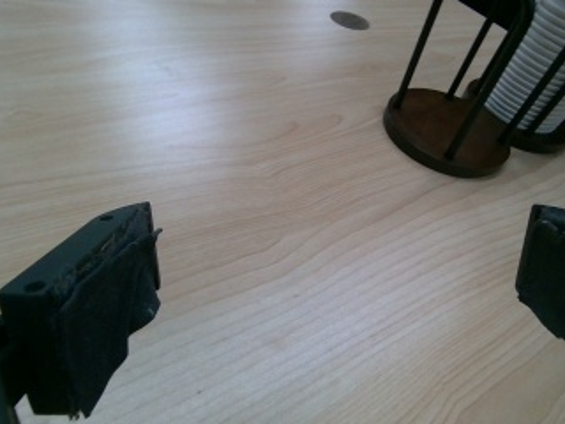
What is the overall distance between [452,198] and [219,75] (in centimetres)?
21.3

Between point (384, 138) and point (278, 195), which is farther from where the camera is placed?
point (384, 138)

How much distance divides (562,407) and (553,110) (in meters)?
0.242

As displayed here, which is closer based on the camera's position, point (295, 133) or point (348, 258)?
point (348, 258)

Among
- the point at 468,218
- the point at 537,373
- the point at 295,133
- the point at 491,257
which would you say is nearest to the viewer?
the point at 537,373

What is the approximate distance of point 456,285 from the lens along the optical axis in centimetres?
22.0

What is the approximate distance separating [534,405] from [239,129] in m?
0.241

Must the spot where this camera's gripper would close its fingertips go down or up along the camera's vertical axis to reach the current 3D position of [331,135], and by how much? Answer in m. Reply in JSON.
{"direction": "up", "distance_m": 0.067}

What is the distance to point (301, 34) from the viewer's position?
1.333ft

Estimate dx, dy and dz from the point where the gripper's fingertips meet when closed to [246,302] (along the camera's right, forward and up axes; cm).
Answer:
(-3.2, 8.0, -3.8)

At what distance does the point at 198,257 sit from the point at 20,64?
218mm

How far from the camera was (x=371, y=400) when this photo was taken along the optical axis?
0.559 ft

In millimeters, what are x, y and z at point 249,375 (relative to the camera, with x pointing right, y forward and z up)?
(-14, 170, -72)

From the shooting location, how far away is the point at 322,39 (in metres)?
0.407

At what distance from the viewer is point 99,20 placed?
0.354 m

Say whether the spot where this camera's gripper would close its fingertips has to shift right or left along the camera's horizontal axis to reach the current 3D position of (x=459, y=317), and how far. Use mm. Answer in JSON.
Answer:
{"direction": "right", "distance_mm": 83}

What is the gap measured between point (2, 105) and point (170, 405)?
8.95 inches

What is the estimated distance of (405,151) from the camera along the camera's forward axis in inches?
11.67

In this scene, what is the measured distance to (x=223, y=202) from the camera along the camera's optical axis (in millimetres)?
234

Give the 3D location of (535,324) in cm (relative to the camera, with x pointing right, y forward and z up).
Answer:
(14.5, 21.1, -6.4)

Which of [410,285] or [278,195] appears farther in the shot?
[278,195]

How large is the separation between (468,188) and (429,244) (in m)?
0.076

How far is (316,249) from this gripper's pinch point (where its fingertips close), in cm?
11.0

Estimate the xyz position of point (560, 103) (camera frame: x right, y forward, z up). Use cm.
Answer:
(23.1, 30.6, 9.0)

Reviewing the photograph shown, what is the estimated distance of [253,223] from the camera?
0.227 metres

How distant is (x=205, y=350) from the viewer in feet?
0.571

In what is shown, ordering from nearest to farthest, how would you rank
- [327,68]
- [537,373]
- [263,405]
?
[263,405] → [537,373] → [327,68]
